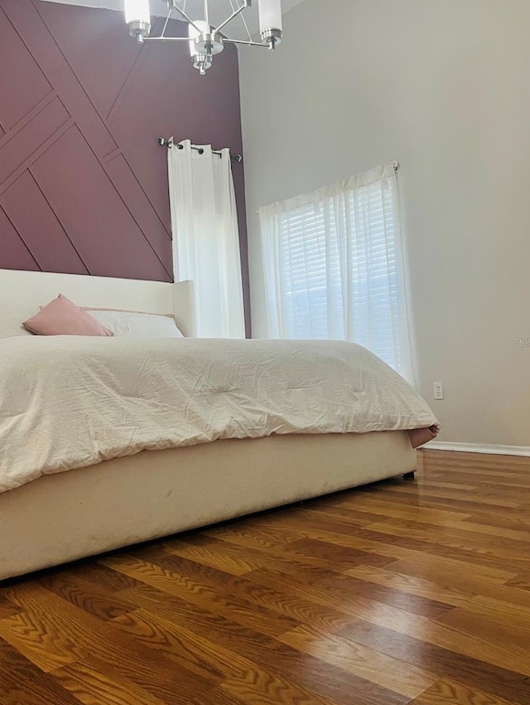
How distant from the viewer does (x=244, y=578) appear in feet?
4.95

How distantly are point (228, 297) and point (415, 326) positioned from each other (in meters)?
1.49

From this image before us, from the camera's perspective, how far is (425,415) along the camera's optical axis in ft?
8.60

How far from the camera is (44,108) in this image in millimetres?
3900

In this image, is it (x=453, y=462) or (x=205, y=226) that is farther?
(x=205, y=226)

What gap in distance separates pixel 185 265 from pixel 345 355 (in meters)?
2.23

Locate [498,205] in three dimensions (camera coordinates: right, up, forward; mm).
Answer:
(1271, 804, 3303)

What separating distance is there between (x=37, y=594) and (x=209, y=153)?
378 centimetres

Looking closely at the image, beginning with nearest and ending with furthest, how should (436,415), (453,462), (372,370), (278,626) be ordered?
(278,626) → (372,370) → (453,462) → (436,415)

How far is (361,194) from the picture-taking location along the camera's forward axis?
400 cm

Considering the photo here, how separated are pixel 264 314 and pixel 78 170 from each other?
5.60 feet

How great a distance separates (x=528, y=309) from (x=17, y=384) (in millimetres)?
2593

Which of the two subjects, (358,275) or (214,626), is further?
(358,275)

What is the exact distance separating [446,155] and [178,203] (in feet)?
6.37

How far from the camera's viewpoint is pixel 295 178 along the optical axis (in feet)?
14.7

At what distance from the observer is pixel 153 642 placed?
3.85 ft

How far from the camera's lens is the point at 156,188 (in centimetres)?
441

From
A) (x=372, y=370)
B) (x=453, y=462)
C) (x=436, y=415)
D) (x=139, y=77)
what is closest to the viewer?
(x=372, y=370)

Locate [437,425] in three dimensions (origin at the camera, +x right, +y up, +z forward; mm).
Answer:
(751, -316, 2663)

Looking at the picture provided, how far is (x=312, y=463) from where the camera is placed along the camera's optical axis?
230 cm

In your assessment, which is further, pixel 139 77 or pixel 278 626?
pixel 139 77

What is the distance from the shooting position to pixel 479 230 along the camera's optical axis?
3.40 metres

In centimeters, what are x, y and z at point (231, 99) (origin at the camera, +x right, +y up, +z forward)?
(-27, 204, 490)
